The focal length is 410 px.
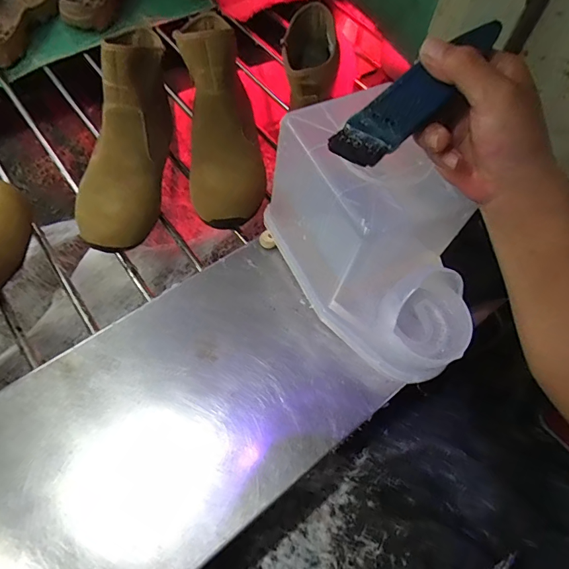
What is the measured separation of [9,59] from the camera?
657mm

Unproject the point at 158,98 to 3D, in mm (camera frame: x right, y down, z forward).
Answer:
(-164, -242, 532)

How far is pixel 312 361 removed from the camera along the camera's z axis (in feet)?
1.414

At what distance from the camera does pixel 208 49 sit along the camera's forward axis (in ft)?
1.550

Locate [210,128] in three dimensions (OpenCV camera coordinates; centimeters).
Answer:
(-9.2, -19.2, 50.3)

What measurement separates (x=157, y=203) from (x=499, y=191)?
382 millimetres

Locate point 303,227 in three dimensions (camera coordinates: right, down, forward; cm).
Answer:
(1.9, -5.8, 41.5)

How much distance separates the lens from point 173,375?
41.4 centimetres

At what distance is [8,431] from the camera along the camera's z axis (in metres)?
0.381

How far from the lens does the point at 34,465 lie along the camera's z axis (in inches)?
14.49

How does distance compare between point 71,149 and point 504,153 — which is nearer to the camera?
point 504,153

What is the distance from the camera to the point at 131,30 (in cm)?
50.9

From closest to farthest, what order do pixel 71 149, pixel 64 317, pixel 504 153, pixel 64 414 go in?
1. pixel 504 153
2. pixel 64 414
3. pixel 64 317
4. pixel 71 149

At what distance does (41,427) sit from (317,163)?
350mm

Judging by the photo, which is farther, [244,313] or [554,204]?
[244,313]

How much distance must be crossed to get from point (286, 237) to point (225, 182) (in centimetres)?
11.6

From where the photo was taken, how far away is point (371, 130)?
0.280 metres

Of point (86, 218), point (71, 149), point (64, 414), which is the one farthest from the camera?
point (71, 149)

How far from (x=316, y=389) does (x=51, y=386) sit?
0.863 ft

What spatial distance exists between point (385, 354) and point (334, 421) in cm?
8.4

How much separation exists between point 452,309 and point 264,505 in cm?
25.6

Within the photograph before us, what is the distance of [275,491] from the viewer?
37.2 centimetres

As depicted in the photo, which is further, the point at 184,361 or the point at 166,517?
the point at 184,361
